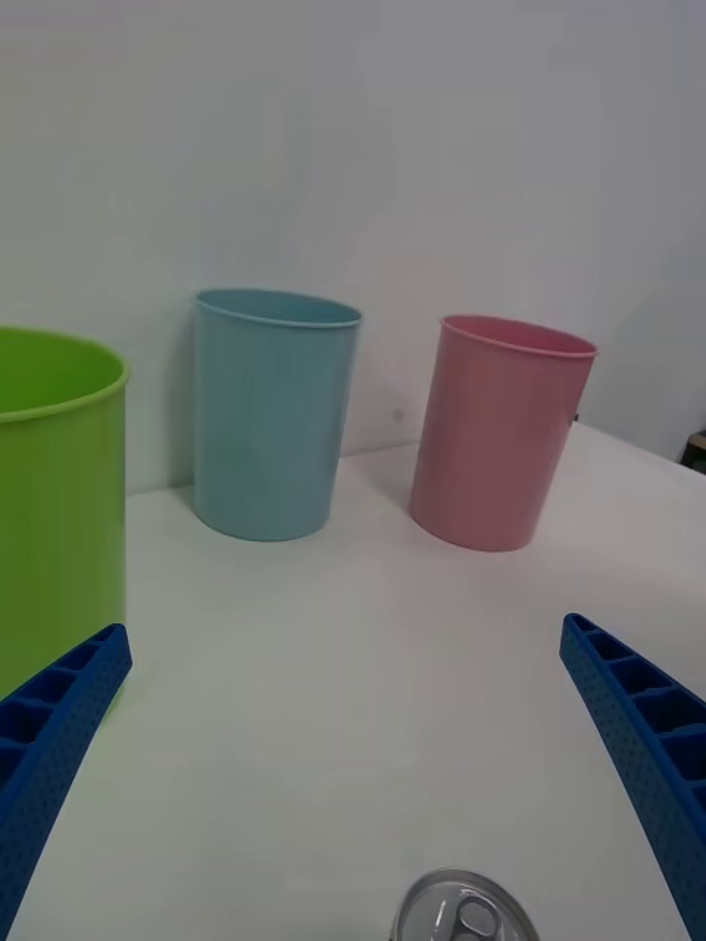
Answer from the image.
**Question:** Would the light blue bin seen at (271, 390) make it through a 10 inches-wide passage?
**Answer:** Yep

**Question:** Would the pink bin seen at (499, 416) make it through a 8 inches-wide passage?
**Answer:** Yep

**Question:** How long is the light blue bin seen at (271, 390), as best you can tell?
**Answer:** 10.5 inches

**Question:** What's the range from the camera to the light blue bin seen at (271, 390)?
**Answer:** 20.4 inches

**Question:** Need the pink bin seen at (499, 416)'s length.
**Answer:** 10.7 inches

